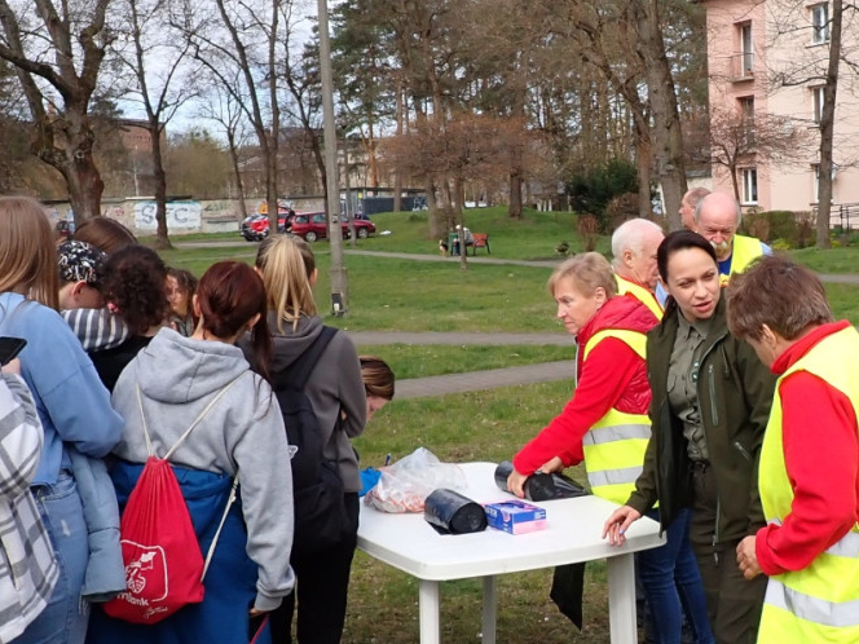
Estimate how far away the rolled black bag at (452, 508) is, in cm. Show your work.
Edge pixels: (423, 512), (486, 512)
True span ≈ 21.1 cm
Span in pixels = 486 - 423 = 63 px
Focal length ≈ 1210 px
Distance from the camera = focal length · true span / span in pixels = 1210 · 21.1 / 63 = 405.3 cm
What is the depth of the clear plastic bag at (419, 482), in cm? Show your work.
Edge pixels: (365, 503), (457, 465)
True span ≈ 37.2 cm
Span in pixels = √((457 - 365)² + (503 - 465)²) = 100 px
Distance from the camera = focal length · true span / span in pixels = 1210 · 37.2 / 100 = 450.1 cm
